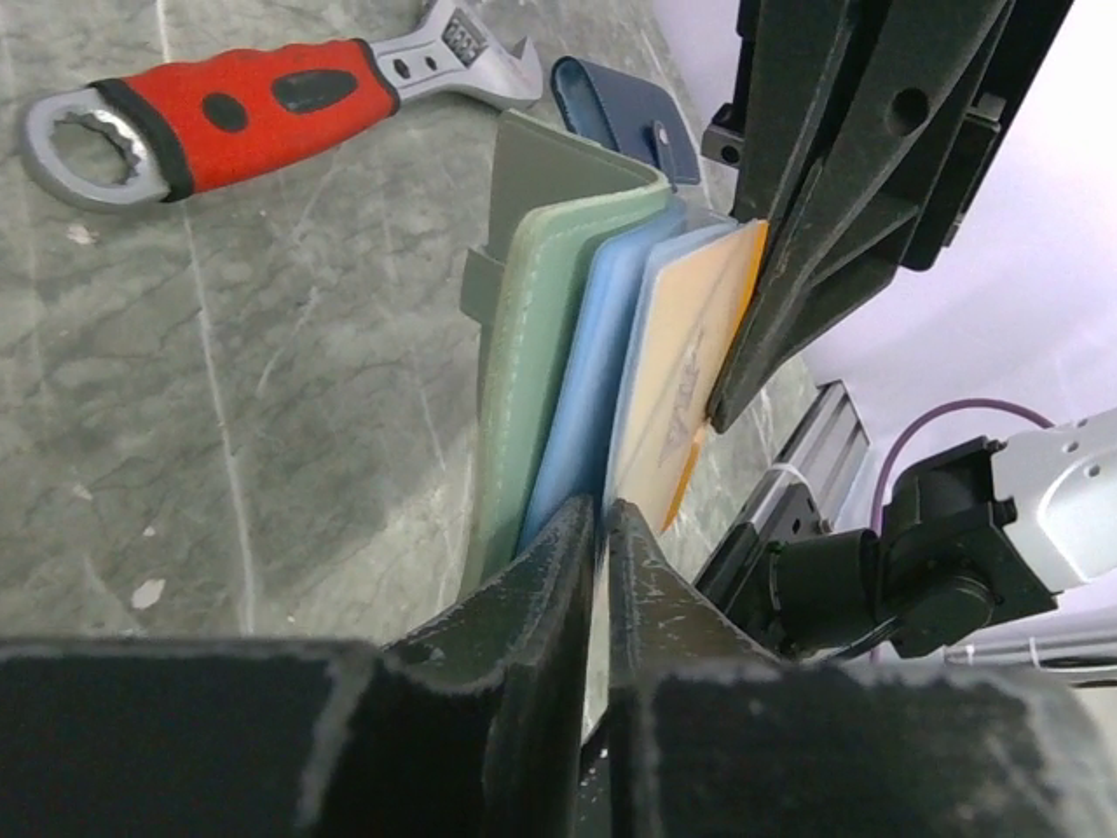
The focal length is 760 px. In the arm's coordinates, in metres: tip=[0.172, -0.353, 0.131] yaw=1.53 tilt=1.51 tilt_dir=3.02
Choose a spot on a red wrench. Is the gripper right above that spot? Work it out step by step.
Red wrench: pixel (245, 105)
Going straight down, the gripper lands at: (272, 621)
Offset right in the image ≈ -0.066 m
Offset up in the image ≈ 0.139 m
Image right, in the arm's axes = (cos(yaw), sin(yaw)) = (cos(1.53), sin(1.53)) = (0.041, 0.999)
Image up, in the arm's axes = (-sin(yaw), cos(yaw)) = (-0.999, 0.041)
Move = offset right × image right + offset up × image up = -0.066 × (0.041, 0.999) + 0.139 × (-0.999, 0.041) = (-0.142, -0.060) m
Goal = tip + move = (0.172, -0.353) + (-0.142, -0.060) = (0.030, -0.413) m
Length of the move = √((-0.142)² + (-0.060)²) = 0.154 m
Lined up (within 0.02 m)? 0.154 ≥ 0.02, so no
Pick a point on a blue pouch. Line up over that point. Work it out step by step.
Blue pouch: pixel (629, 114)
Going straight down, the gripper lands at: (272, 621)
Offset right in the image ≈ 0.101 m
Offset up in the image ≈ 0.315 m
Image right, in the arm's axes = (cos(yaw), sin(yaw)) = (cos(1.53), sin(1.53)) = (0.041, 0.999)
Image up, in the arm's axes = (-sin(yaw), cos(yaw)) = (-0.999, 0.041)
Move = offset right × image right + offset up × image up = 0.101 × (0.041, 0.999) + 0.315 × (-0.999, 0.041) = (-0.311, 0.114) m
Goal = tip + move = (0.172, -0.353) + (-0.311, 0.114) = (-0.139, -0.239) m
Length of the move = √((-0.311)² + 0.114²) = 0.331 m
Already lined up (within 0.02 m)? 0.331 ≥ 0.02, so no
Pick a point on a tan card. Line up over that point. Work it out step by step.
Tan card: pixel (690, 350)
Going straight down, the gripper lands at: (272, 621)
Offset right in the image ≈ -0.004 m
Offset up in the image ≈ 0.027 m
Image right, in the arm's axes = (cos(yaw), sin(yaw)) = (cos(1.53), sin(1.53)) = (0.041, 0.999)
Image up, in the arm's axes = (-sin(yaw), cos(yaw)) = (-0.999, 0.041)
Move = offset right × image right + offset up × image up = -0.004 × (0.041, 0.999) + 0.027 × (-0.999, 0.041) = (-0.027, -0.003) m
Goal = tip + move = (0.172, -0.353) + (-0.027, -0.003) = (0.145, -0.356) m
Length of the move = √((-0.027)² + (-0.003)²) = 0.027 m
Already lined up (within 0.02 m)? 0.027 ≥ 0.02, so no
